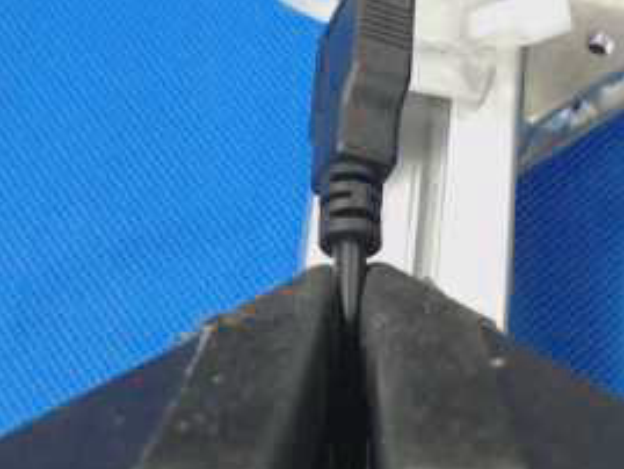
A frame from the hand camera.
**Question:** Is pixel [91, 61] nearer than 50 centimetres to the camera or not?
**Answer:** yes

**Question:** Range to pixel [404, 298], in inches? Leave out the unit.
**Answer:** 5.6

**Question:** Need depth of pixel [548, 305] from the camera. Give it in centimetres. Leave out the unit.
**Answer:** 24.0

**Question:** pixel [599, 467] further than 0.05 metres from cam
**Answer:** yes

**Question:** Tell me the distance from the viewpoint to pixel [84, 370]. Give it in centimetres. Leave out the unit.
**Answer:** 22.9

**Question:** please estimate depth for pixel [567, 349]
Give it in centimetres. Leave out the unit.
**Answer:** 23.7

